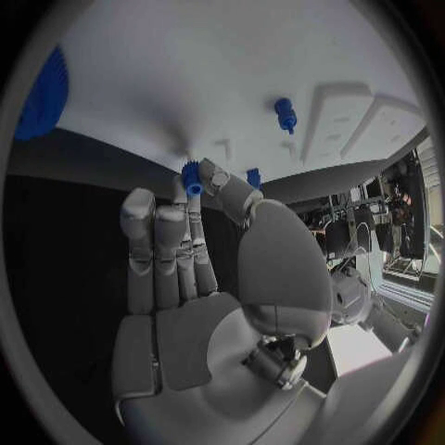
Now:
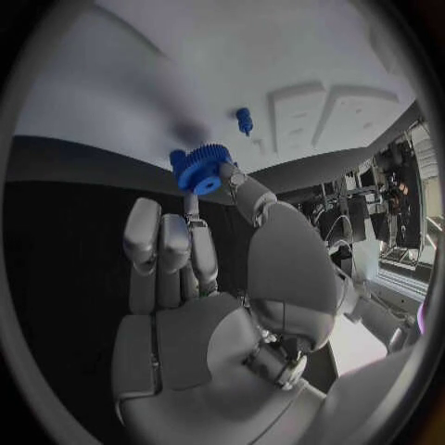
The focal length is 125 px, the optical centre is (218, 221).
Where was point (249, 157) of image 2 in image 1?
[274, 163]
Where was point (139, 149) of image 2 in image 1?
[143, 142]
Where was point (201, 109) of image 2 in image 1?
[233, 91]
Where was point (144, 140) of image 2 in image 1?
[150, 129]
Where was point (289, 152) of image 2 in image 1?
[316, 160]
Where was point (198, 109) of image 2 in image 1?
[230, 90]
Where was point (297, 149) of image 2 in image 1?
[324, 158]
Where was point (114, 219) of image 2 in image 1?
[115, 223]
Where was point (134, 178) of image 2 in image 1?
[137, 180]
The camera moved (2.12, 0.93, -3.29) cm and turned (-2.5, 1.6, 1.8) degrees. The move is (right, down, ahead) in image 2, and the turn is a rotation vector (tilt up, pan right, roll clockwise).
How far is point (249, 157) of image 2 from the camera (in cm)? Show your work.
In image 1: (274, 163)
Lens distortion: too large to triangulate
Depth ≈ 19.4 cm
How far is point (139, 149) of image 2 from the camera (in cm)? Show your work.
In image 1: (143, 142)
Lens distortion: too large to triangulate
Depth ≈ 12.0 cm
